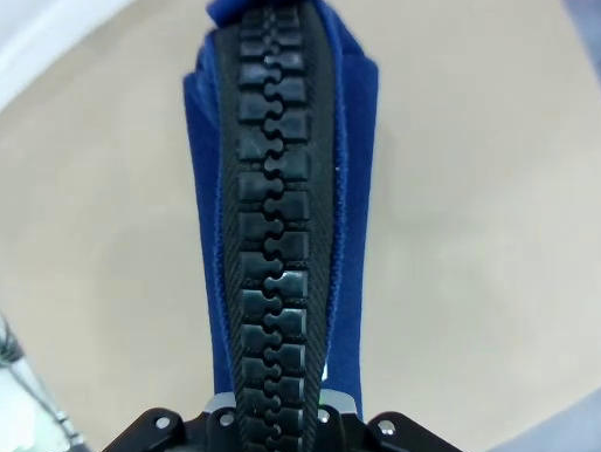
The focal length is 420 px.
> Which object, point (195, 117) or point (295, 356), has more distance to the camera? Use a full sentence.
Comparing point (195, 117) with point (295, 356), the object at greater depth is point (195, 117).
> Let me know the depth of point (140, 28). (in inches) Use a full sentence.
From the viewpoint of this photo, point (140, 28) is 11.7 in away.
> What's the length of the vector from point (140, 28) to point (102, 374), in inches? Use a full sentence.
From point (140, 28) to point (102, 374) it is 12.1 in.
